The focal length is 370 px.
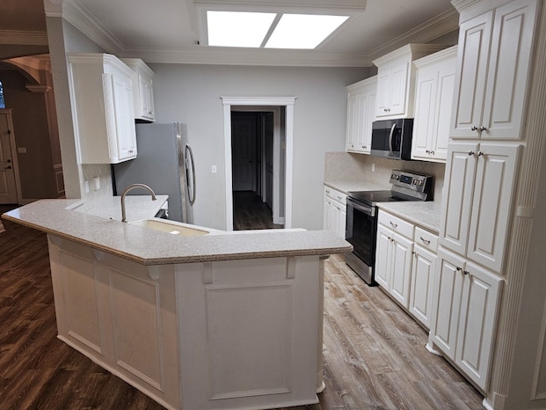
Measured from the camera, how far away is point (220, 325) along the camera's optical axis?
1.94 meters

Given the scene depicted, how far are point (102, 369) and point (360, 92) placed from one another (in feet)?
13.2

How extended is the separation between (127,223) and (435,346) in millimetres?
2258

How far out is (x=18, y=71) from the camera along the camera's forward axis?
6.43 metres

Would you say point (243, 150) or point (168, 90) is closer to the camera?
point (168, 90)

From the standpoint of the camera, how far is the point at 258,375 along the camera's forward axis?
6.67 ft

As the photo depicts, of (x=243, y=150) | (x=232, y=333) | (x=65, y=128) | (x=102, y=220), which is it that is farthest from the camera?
(x=243, y=150)

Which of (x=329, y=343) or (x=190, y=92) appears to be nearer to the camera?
(x=329, y=343)

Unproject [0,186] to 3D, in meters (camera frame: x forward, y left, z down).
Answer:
(7.37, 5.43, -0.36)

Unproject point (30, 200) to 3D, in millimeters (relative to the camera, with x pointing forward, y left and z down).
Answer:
(7413, 4859, -96)

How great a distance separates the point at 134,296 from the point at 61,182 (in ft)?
22.1

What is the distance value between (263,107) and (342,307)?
431 cm

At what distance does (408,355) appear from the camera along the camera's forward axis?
8.64ft

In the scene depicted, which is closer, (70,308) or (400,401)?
(400,401)

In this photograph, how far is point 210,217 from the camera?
5178 millimetres

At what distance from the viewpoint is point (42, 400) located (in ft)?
7.08

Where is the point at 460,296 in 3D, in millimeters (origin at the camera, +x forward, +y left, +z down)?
(2303, -1165, 572)

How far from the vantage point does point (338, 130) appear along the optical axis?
522cm

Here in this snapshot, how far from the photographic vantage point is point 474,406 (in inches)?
83.7

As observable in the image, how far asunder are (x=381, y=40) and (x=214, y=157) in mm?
2499

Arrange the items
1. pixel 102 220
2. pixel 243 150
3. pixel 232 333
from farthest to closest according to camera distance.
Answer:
1. pixel 243 150
2. pixel 102 220
3. pixel 232 333

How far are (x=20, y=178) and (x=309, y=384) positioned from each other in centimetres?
757

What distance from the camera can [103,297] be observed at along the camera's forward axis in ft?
7.36
